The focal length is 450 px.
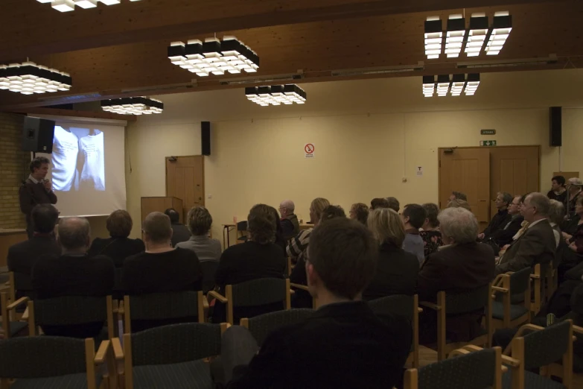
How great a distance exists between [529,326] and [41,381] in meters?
2.52

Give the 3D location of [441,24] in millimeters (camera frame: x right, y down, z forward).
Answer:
(1595, -1813, 4777)

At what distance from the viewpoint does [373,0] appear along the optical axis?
4.27 metres

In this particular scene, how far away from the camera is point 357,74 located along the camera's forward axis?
700 cm

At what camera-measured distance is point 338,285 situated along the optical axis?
4.35 ft

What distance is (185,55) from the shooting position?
218 inches

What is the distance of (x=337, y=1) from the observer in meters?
4.38

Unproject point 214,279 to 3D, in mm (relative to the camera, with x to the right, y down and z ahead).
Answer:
(-601, 668, 3512)

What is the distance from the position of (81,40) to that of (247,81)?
281 centimetres

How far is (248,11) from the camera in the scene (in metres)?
4.58

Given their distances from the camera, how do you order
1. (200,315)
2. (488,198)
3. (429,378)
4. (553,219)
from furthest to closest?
(488,198)
(553,219)
(200,315)
(429,378)

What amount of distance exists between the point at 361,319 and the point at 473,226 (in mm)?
1990

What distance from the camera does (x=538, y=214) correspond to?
4176 mm

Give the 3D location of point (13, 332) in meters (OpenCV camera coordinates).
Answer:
(-1.95, 0.97, 3.15)

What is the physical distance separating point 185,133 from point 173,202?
1.73 metres

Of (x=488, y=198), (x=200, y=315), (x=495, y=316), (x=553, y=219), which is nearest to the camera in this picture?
(x=200, y=315)

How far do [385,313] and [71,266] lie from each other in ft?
7.09

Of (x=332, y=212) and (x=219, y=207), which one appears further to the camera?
(x=219, y=207)

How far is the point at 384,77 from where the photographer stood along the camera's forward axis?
7.32m

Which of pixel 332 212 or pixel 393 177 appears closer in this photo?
pixel 332 212

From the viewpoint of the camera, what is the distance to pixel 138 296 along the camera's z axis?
2.71 m

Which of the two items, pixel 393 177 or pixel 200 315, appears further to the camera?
pixel 393 177

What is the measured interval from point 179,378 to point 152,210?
833cm
